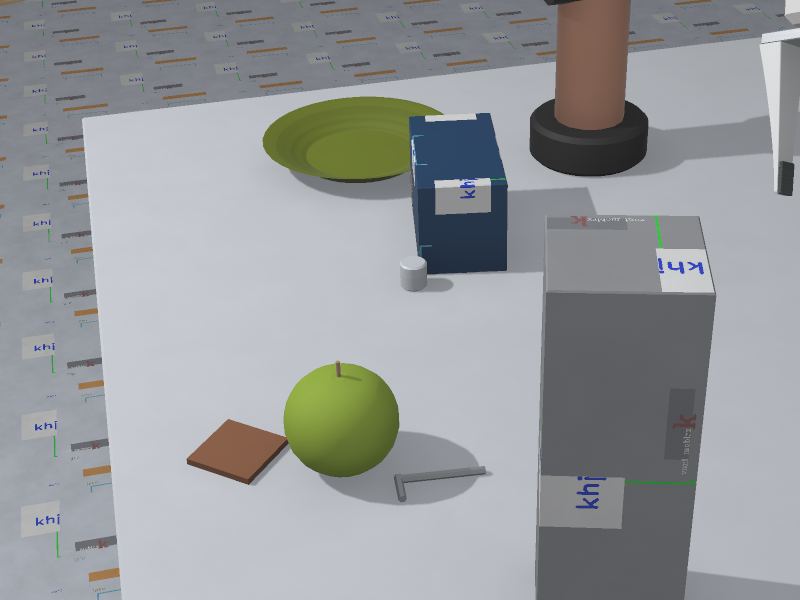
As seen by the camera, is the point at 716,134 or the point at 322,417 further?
the point at 716,134

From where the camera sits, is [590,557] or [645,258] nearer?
[645,258]

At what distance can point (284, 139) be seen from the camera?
1.20 meters

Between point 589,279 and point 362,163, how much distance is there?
61.0 centimetres

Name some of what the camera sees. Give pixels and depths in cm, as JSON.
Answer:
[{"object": "box", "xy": [458, 193], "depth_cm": 98.9}, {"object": "tile", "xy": [237, 451], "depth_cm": 84.2}]

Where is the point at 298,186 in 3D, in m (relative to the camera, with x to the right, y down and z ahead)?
(-0.085, -0.095, 1.155)

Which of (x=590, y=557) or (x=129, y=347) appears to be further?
(x=129, y=347)

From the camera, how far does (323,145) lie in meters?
1.21

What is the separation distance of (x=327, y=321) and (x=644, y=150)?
0.35 metres

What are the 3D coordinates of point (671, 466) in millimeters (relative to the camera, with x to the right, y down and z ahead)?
(124, 76, 626)

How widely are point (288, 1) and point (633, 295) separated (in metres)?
3.65

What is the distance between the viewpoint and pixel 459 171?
1006 millimetres

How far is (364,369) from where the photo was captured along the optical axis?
2.679ft

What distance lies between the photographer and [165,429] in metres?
0.87

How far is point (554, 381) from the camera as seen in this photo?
23.89 inches

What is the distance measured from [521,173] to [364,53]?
2626 mm

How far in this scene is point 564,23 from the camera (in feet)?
3.66

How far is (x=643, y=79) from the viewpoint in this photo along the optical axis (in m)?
1.33
